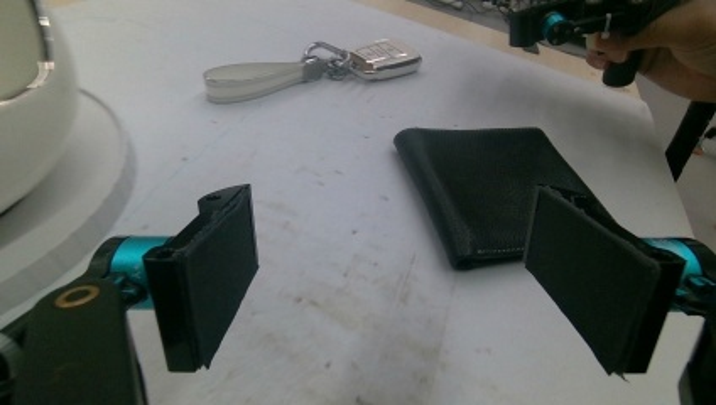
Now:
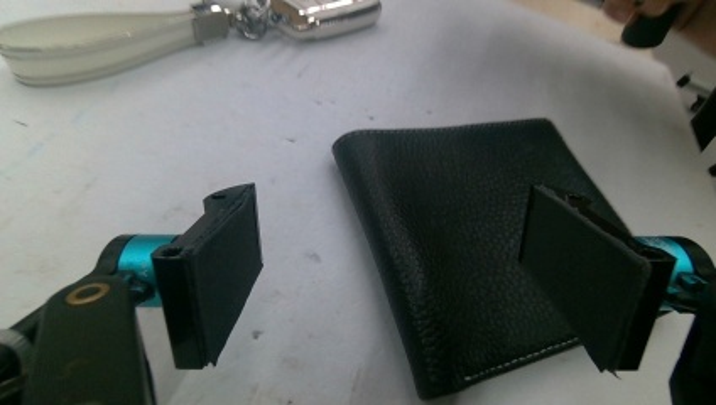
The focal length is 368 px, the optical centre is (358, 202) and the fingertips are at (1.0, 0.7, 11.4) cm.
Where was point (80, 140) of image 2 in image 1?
[245, 131]
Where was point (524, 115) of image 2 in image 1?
[522, 125]
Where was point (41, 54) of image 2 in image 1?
[226, 84]
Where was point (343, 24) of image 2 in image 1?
[395, 70]
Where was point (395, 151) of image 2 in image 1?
[435, 140]
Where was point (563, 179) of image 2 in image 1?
[553, 170]
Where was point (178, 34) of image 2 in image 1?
[294, 75]
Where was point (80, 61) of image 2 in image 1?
[244, 88]
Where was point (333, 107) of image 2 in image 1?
[391, 119]
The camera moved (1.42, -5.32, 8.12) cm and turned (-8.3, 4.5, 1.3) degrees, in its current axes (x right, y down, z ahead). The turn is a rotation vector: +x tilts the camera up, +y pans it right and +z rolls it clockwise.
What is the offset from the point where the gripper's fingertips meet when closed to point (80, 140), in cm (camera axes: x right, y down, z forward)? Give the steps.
Same point in image 1: (245, 131)
Lens distortion: small
Corrected for the turn = (245, 131) rotated by (8.3, -4.5, -1.3) degrees = (205, 74)
Parallax in x = 205 - 80 = 125 px
Pixels from centre = 205 - 358 = -153 px
Depth = (focal length · move right - pixels from centre · move ahead) / parallax = (368 · 1.42 - (-153) · 8.12) / 125 = (522.56 - (-1242.36)) / 125 = 1764.92 / 125 = 14.1 cm
Right of the camera ≈ -10.8 cm
Down from the camera ≈ -2.4 cm
From the fingertips = (right, down, depth) - fingertips = (-10.8, -2.4, 14.1) - (1.0, 0.7, 11.4) = (-11.8, -3.1, 2.7) cm
Between the fingers? no
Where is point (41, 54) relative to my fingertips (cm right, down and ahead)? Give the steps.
Same point in image 1: (226, 84)
Lens distortion: small
Corrected for the turn = (226, 84) rotated by (8.3, -4.5, -1.3) degrees = (179, 20)
Parallax in x = 179 - 41 = 138 px
Pixels from centre = 179 - 358 = -179 px
Depth = (focal length · move right - pixels from centre · move ahead) / parallax = (368 · 1.42 - (-179) · 8.12) / 138 = (522.56 - (-1453.48)) / 138 = 1976.04 / 138 = 14.3 cm
Right of the camera ≈ -12.5 cm
Down from the camera ≈ -5.8 cm
From the fingertips = (right, down, depth) - fingertips = (-12.5, -5.8, 14.3) - (1.0, 0.7, 11.4) = (-13.5, -6.5, 2.9) cm
Between the fingers? no
